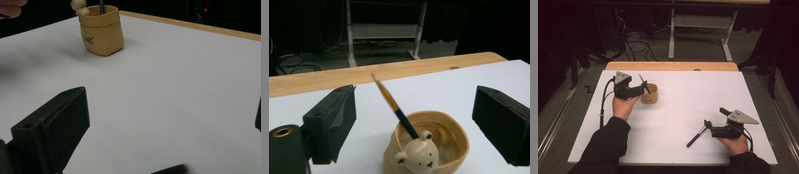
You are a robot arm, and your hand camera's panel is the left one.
Prompt: Grasp planning: width of the tan bear pot @ (x=102, y=28) (metres)? Return JSON.
Response: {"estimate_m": 0.077}

